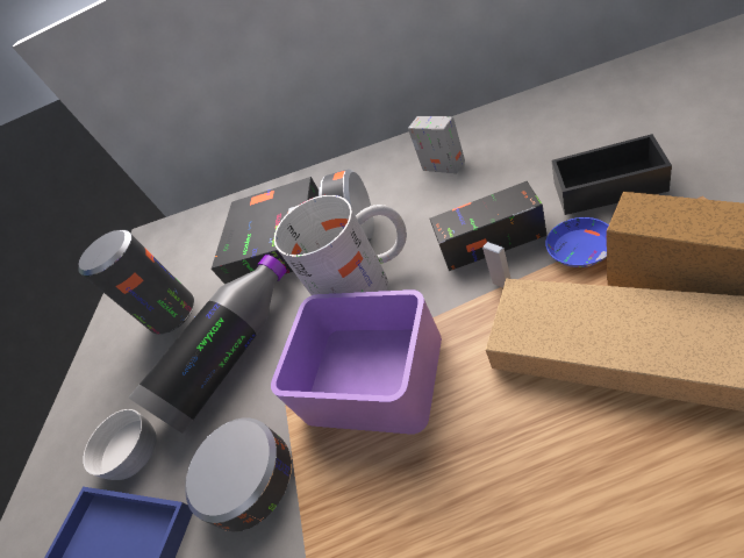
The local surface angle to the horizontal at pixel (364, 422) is 90 degrees.
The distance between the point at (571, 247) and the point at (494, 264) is 81 millimetres.
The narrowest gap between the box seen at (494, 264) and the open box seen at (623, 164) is 98 millimetres.
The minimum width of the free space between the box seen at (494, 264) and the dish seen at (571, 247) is 41 millimetres.
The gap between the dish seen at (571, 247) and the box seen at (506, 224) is 7 millimetres.
